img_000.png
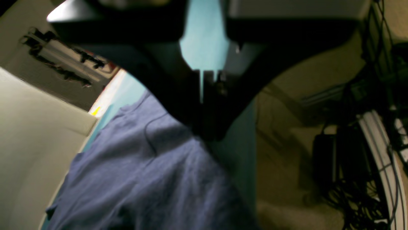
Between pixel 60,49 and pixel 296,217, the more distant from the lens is pixel 60,49.
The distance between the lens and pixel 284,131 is 73.8 centimetres.
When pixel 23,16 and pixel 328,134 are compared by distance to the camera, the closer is pixel 328,134.
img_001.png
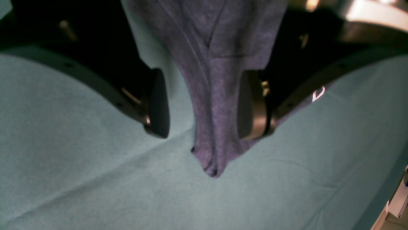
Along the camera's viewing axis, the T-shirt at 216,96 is 16.4 centimetres out.
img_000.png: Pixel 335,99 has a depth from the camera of 66.1 centimetres.
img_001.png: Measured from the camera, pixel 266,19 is 18.6 centimetres away.
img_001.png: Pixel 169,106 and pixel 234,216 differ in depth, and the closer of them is pixel 169,106.
